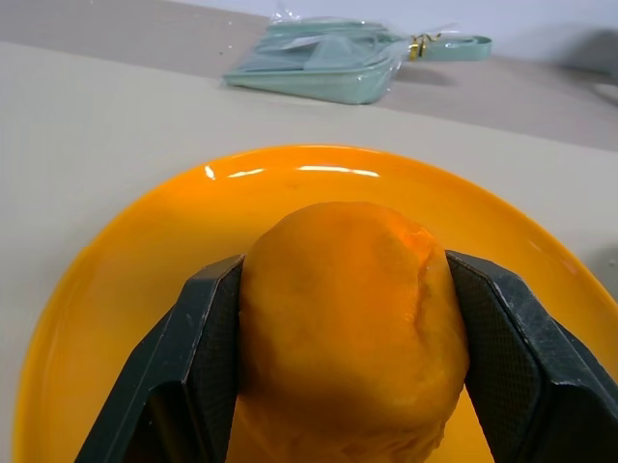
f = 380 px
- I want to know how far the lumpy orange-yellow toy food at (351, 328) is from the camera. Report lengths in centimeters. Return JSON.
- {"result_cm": 7}
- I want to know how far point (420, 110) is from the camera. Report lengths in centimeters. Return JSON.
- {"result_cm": 30}
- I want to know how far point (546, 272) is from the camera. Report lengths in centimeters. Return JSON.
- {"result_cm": 16}
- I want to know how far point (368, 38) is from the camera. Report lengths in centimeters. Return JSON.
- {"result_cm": 33}
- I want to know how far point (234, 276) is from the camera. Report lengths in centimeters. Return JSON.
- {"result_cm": 9}
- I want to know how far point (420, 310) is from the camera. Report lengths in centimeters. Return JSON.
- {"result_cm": 8}
